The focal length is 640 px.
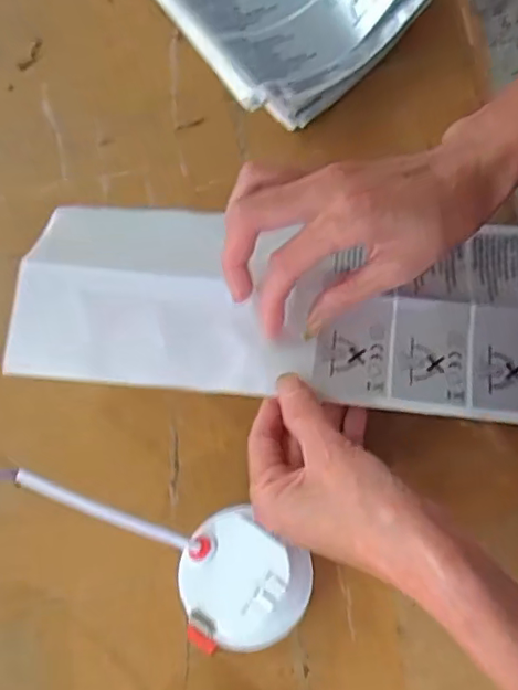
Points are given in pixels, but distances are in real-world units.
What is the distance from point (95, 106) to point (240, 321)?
0.643 feet

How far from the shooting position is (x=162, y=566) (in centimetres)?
35.3

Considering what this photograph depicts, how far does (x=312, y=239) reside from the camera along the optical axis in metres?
0.310

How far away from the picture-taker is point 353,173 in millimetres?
315

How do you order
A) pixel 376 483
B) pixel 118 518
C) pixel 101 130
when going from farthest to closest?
pixel 101 130, pixel 118 518, pixel 376 483

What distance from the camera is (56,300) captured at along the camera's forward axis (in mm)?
357

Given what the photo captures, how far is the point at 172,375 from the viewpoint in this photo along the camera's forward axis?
0.342 m

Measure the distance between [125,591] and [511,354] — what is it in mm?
251

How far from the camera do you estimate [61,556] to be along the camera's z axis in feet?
1.185

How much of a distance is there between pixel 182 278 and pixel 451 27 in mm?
239

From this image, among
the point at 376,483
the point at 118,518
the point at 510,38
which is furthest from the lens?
the point at 510,38

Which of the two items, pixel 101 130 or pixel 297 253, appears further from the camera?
pixel 101 130

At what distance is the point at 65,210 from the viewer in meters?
0.405

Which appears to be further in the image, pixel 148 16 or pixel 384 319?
pixel 148 16

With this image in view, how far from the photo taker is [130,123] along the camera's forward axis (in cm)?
43.5

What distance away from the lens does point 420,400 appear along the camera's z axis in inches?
12.90

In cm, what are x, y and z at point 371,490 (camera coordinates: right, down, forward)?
(4.8, 6.2, 26.4)

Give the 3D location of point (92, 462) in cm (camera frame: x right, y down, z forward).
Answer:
(-9.8, 7.0, 37.6)

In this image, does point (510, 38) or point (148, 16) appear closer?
point (148, 16)

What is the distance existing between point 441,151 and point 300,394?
14.1 cm

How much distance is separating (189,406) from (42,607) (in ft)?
0.457

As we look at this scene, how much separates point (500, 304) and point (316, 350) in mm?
107

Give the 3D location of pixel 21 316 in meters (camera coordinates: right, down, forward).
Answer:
(-0.129, -0.015, 0.356)
